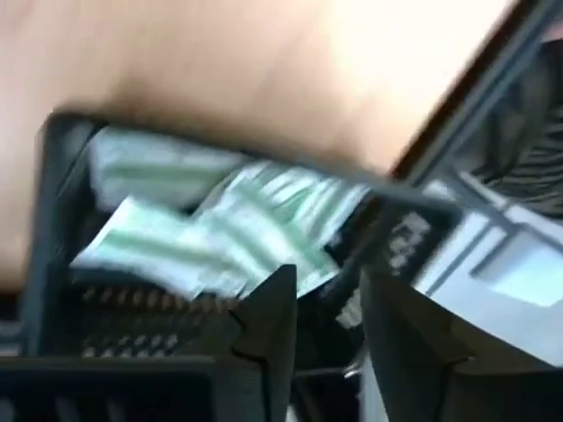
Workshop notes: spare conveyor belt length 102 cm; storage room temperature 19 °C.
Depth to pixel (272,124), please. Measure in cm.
About 19.0 centimeters.
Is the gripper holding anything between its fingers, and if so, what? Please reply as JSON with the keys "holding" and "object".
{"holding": false, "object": null}
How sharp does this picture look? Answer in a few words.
Quite blurry overall
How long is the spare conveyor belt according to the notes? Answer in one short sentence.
The spare conveyor belt is 102 cm long.
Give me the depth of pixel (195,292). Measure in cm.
About 19.2 centimeters.
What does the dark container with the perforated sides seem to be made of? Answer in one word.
Plastic
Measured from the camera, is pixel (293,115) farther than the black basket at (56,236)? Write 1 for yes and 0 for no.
1
